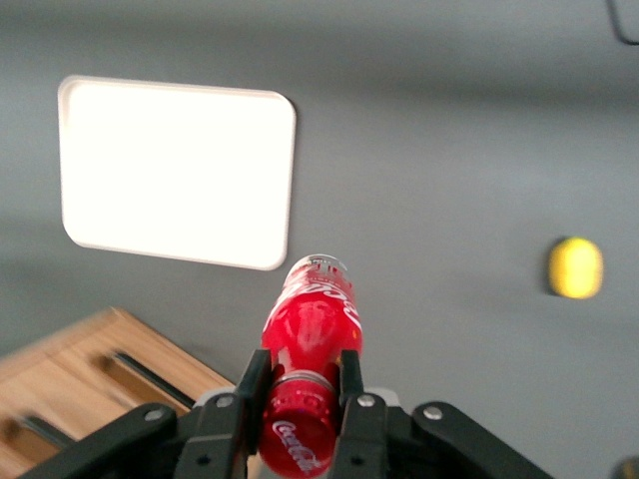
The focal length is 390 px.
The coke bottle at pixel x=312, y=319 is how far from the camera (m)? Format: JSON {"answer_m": 0.16}
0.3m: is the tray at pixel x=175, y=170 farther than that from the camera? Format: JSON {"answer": true}
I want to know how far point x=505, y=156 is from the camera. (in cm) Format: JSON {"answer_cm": 53}
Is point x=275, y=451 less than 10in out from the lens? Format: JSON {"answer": true}
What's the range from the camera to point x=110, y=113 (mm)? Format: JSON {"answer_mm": 590}
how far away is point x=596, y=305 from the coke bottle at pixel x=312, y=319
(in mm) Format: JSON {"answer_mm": 570}
